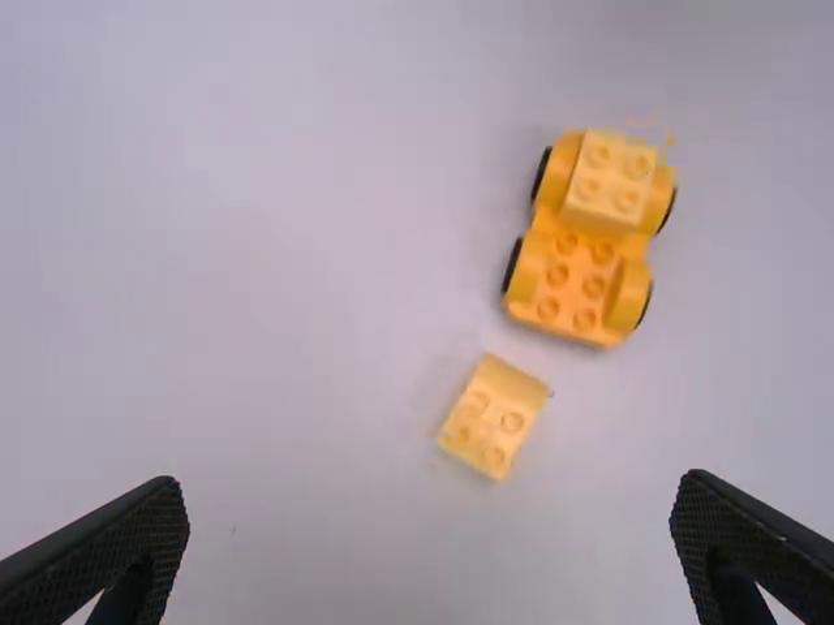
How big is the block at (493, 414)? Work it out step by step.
Real size ≈ 4.3 cm
Opposite edges: (468, 462), (517, 369)
Size in the image = sqrt((517 - 468)^2 + (462 - 369)^2) = 105 px
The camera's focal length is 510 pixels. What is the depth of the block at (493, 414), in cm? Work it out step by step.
Depth = focal length * real size / size in the image = 510 * 4.3 / 105 = 20.9 cm
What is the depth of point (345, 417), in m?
0.229
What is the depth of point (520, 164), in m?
0.252
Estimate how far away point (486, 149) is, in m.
0.255
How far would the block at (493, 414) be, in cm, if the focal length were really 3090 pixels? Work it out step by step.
Depth = focal length * real size / size in the image = 3090 * 4.3 / 105 = 126.5 cm
